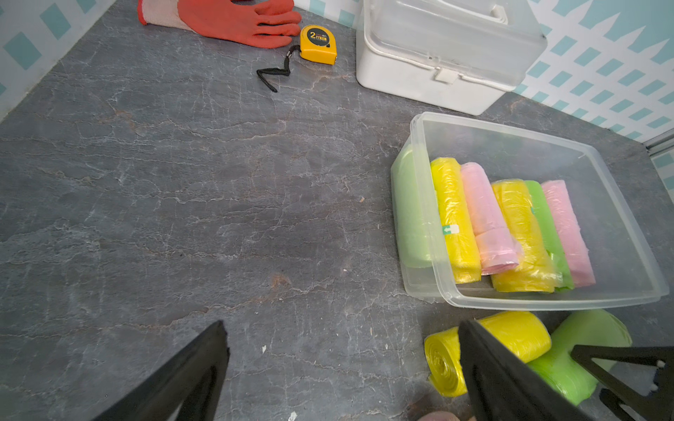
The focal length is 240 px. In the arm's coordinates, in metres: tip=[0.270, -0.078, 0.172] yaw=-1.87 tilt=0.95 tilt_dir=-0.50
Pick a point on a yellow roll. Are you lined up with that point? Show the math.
Yellow roll: pixel (445, 168)
Where the gripper would land, going straight down: (298, 331)
Gap right in the image ≈ 0.168 m
Gap up in the image ≈ 0.171 m
Image right, in the arm's axes = (cos(yaw), sin(yaw)) = (cos(-1.87), sin(-1.87)) = (-0.295, -0.956)
Image up, in the arm's axes = (-sin(yaw), cos(yaw)) = (0.956, -0.295)
Move = gap right * image right + gap up * image up = 0.168 * (-0.295, -0.956) + 0.171 * (0.956, -0.295) = (0.114, -0.211) m
Goal = tip + move = (0.270, -0.078) + (0.114, -0.211) = (0.384, -0.289) m
Length of the move = sqrt(0.114^2 + (-0.211)^2) = 0.240 m
Lined up (within 0.02 m)? 0.240 >= 0.02, so no
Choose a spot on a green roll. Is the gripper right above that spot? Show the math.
Green roll: pixel (541, 211)
Where the gripper would land, going straight down: (298, 331)
Gap right in the image ≈ 0.319 m
Gap up in the image ≈ 0.135 m
Image right, in the arm's axes = (cos(yaw), sin(yaw)) = (cos(-1.87), sin(-1.87)) = (-0.295, -0.956)
Image up, in the arm's axes = (-sin(yaw), cos(yaw)) = (0.956, -0.295)
Move = gap right * image right + gap up * image up = 0.319 * (-0.295, -0.956) + 0.135 * (0.956, -0.295) = (0.035, -0.345) m
Goal = tip + move = (0.270, -0.078) + (0.035, -0.345) = (0.305, -0.423) m
Length of the move = sqrt(0.035^2 + (-0.345)^2) = 0.347 m
Lined up (within 0.02 m)? 0.347 >= 0.02, so no
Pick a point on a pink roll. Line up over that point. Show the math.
Pink roll: pixel (567, 227)
Where the gripper would land, going straight down: (298, 331)
Gap right in the image ≈ 0.360 m
Gap up in the image ≈ 0.118 m
Image right, in the arm's axes = (cos(yaw), sin(yaw)) = (cos(-1.87), sin(-1.87)) = (-0.295, -0.956)
Image up, in the arm's axes = (-sin(yaw), cos(yaw)) = (0.956, -0.295)
Move = gap right * image right + gap up * image up = 0.360 * (-0.295, -0.956) + 0.118 * (0.956, -0.295) = (0.007, -0.379) m
Goal = tip + move = (0.270, -0.078) + (0.007, -0.379) = (0.277, -0.457) m
Length of the move = sqrt(0.007^2 + (-0.379)^2) = 0.379 m
Lined up before the move (within 0.02 m)? 0.379 >= 0.02, so no
